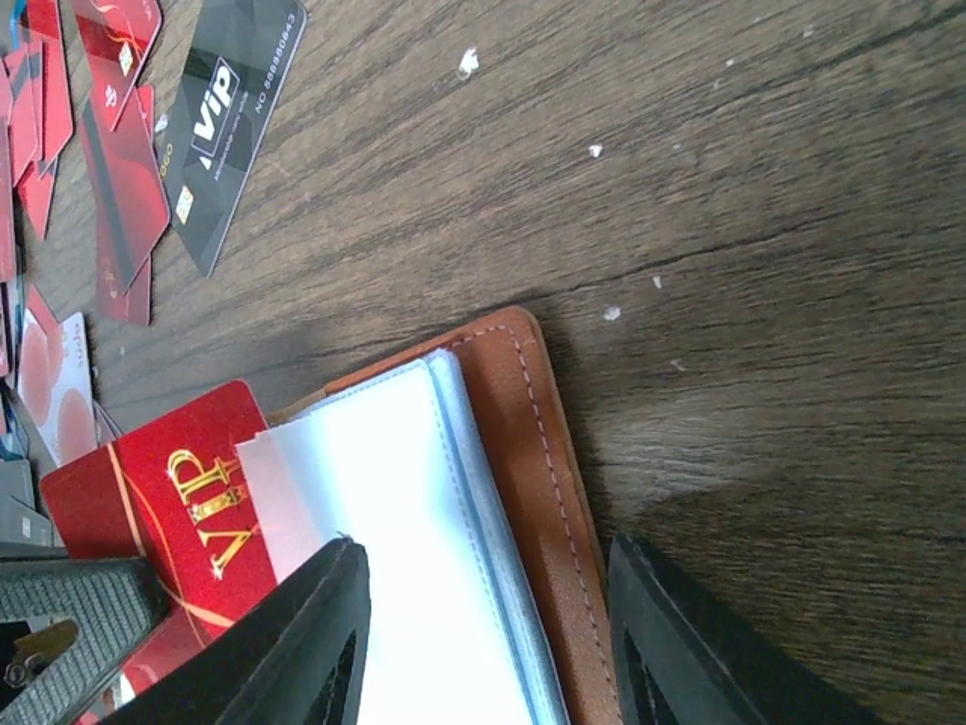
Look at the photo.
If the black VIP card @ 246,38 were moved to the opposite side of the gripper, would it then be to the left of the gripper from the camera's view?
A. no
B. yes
A

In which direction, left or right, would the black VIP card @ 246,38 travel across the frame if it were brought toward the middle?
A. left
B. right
B

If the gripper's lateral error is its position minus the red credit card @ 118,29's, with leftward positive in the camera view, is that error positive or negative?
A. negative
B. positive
A

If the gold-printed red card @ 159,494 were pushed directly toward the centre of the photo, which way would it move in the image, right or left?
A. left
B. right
B

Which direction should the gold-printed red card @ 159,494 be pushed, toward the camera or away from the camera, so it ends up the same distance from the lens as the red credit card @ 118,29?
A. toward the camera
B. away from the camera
B

